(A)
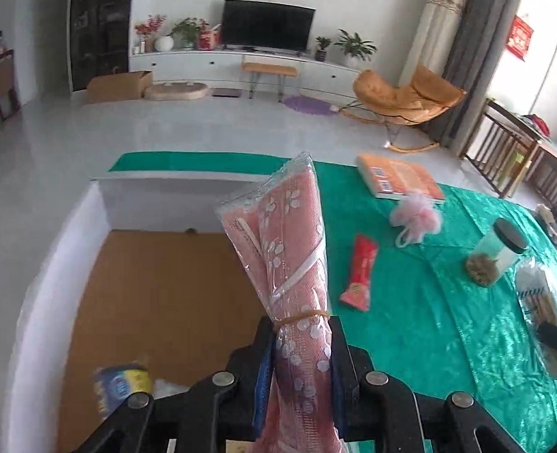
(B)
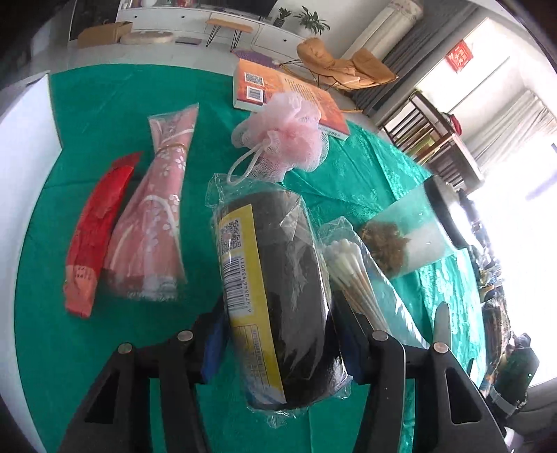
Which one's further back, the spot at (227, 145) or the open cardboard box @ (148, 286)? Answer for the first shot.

spot at (227, 145)

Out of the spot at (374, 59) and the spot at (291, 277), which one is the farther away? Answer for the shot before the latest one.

spot at (374, 59)

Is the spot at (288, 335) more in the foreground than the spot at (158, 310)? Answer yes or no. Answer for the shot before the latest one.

Yes.

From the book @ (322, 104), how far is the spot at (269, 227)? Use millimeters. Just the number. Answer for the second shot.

328

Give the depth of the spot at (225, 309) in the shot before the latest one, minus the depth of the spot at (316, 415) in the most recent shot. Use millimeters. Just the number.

202

